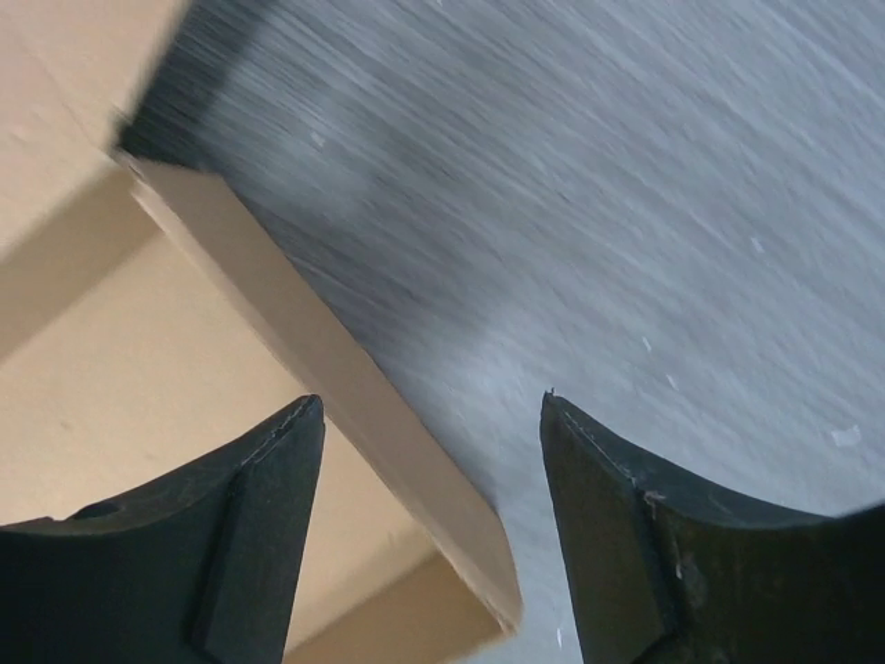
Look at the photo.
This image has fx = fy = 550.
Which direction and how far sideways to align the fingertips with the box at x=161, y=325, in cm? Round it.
From here, 10 centimetres left.
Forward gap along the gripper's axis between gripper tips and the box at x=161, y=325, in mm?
56 millimetres in the pointing direction.
